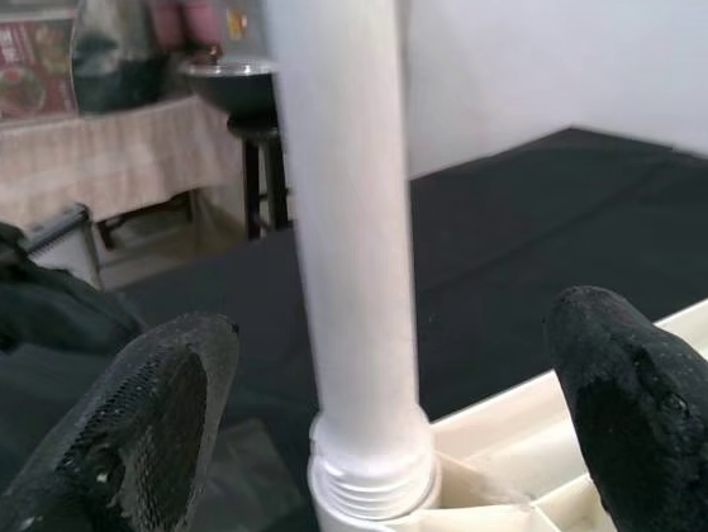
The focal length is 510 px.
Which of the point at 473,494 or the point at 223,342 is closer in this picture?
the point at 223,342

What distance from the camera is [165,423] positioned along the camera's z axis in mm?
69

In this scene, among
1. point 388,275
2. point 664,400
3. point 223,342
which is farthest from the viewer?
point 388,275

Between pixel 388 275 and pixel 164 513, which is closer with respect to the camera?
pixel 164 513

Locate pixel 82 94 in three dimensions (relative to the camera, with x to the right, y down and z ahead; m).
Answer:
(-0.548, -0.346, 1.023)

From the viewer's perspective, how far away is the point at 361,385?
0.20m

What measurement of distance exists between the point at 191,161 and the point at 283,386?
40.36 inches

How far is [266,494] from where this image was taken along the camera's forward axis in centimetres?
25.0

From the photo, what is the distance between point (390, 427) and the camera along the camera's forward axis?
210 millimetres

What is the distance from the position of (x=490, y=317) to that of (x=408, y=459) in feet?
0.58

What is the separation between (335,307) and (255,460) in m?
0.12

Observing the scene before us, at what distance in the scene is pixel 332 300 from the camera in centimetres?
19.1

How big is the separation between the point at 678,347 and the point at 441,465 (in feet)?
0.58

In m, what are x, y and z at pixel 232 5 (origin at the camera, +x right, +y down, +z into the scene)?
(-0.225, -0.481, 0.942)

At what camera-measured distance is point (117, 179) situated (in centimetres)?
111.4

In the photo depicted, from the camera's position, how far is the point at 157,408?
0.07m

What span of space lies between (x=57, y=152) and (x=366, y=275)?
1051 mm

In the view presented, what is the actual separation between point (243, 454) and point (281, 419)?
29mm

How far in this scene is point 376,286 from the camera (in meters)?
0.19

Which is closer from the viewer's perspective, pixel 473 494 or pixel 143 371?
pixel 143 371

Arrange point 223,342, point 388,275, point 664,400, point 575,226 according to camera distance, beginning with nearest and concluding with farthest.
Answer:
point 664,400 → point 223,342 → point 388,275 → point 575,226

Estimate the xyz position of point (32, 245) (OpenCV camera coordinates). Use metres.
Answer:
(-0.142, -0.009, 0.224)

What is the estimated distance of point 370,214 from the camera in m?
0.18
